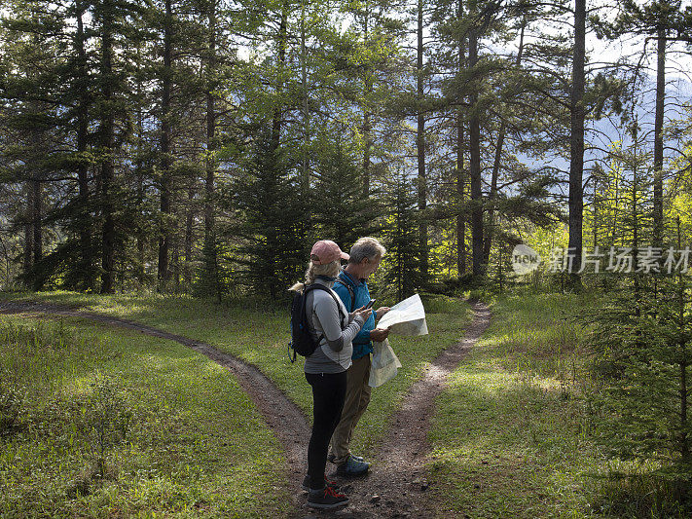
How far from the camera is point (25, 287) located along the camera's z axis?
22.2 meters

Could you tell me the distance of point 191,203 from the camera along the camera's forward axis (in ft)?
77.9

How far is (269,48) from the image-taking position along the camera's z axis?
17.9m

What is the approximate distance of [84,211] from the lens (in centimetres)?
2004

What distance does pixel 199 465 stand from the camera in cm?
510

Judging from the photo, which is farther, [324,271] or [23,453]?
[23,453]

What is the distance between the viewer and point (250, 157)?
1721cm

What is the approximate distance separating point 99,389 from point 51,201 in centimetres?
2497

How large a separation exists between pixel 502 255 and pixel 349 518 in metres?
18.5

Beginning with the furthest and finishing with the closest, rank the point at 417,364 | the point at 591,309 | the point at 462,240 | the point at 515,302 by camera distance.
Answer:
the point at 462,240 > the point at 515,302 > the point at 417,364 > the point at 591,309

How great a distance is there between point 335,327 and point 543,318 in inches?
400

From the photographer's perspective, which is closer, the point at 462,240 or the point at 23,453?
the point at 23,453

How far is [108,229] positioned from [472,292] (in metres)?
16.6

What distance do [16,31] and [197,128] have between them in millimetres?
8418

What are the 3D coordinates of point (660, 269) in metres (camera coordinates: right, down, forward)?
(4.42, 0.14, 6.55)

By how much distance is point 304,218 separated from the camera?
15877mm

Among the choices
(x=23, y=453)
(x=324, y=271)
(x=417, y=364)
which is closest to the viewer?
(x=324, y=271)

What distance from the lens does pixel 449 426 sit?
618cm

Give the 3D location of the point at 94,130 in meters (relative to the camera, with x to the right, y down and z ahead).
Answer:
(-11.72, -6.00, 21.30)

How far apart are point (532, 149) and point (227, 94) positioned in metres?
14.1

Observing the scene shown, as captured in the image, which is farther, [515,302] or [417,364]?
[515,302]

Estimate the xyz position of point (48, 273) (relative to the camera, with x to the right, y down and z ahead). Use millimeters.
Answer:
(-13674, 624, 20924)

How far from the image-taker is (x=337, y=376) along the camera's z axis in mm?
4097
